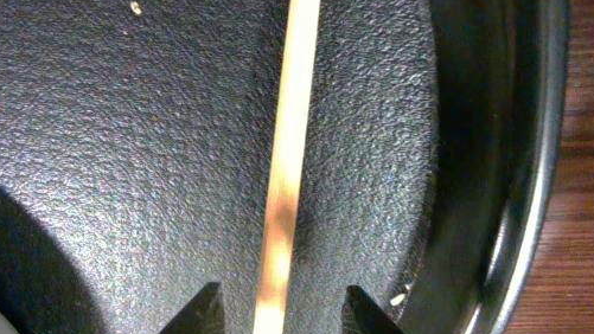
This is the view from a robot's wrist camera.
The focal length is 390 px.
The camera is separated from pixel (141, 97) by 97mm.
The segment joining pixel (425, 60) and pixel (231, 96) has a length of 47mm.
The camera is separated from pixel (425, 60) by 91mm.
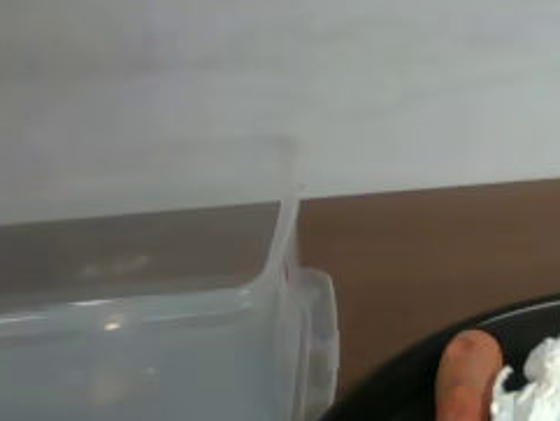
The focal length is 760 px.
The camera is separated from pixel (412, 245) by 540mm.
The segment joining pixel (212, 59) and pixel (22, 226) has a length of 201mm.
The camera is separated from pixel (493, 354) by 355mm.
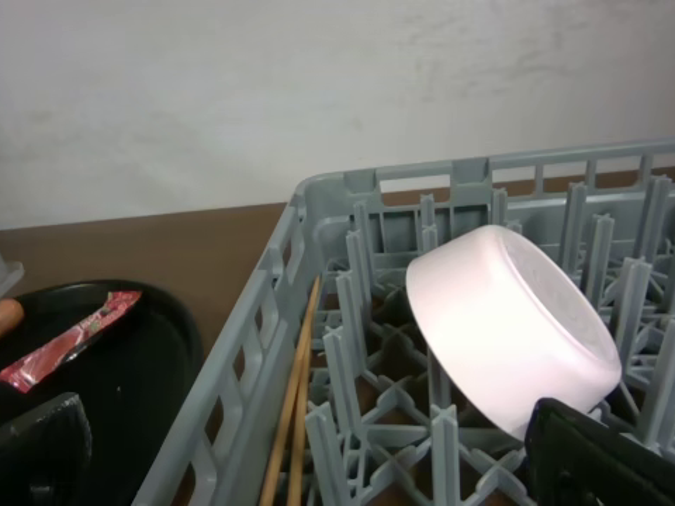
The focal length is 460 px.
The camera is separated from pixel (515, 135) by 584mm.
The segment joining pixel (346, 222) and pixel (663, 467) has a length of 379mm.
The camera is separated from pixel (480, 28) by 531mm.
